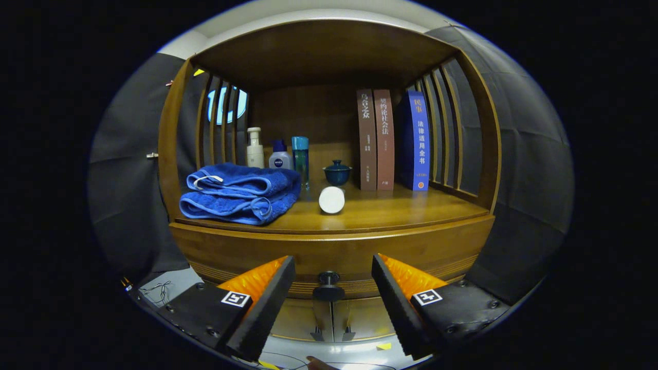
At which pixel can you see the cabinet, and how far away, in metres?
(334, 246), 0.172 metres

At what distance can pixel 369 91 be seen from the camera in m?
0.308

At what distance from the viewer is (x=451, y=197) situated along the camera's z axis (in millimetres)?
276

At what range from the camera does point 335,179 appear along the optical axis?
1.343 feet

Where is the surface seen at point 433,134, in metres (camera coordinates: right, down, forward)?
(0.250, -0.162, 0.341)

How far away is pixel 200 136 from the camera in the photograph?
9.92 inches

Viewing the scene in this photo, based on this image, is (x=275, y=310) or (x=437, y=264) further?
(x=437, y=264)

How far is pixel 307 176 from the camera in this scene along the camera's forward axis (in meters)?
0.408

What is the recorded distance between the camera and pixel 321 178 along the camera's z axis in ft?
1.700

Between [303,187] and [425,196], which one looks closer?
[425,196]

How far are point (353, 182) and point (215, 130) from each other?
1.287 ft

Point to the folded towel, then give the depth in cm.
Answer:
(239, 192), 20.6 cm

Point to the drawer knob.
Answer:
(328, 285)

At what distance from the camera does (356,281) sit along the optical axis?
181mm

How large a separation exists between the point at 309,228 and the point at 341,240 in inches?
1.67

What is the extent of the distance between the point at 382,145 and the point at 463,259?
0.990 ft

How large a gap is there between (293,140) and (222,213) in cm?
25.1

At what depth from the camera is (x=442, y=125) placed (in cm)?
29.5

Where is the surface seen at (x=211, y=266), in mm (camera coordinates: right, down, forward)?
(-188, 133, 184)

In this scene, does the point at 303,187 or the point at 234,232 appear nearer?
the point at 234,232

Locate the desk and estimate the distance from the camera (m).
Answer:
(401, 210), 0.234 m

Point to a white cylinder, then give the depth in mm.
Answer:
(332, 199), 233 mm
